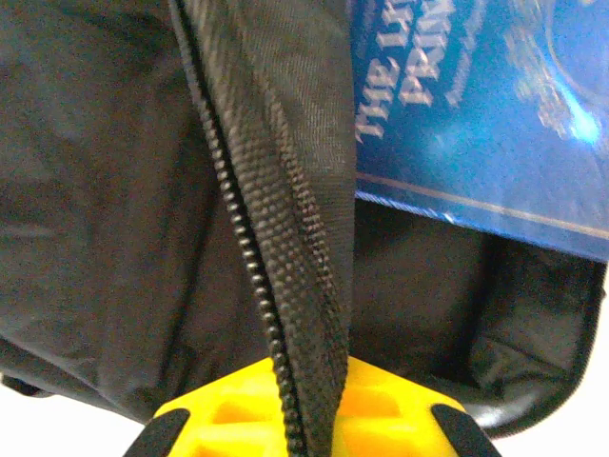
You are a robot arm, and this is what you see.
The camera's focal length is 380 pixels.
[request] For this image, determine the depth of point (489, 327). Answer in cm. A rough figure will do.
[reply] 18 centimetres
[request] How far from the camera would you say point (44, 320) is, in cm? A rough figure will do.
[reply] 21 centimetres
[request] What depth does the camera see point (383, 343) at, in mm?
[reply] 191 millimetres
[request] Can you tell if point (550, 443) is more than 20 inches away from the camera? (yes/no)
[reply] no
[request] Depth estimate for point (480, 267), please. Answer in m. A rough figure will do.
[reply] 0.19 metres
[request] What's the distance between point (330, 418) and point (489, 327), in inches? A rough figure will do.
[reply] 6 inches
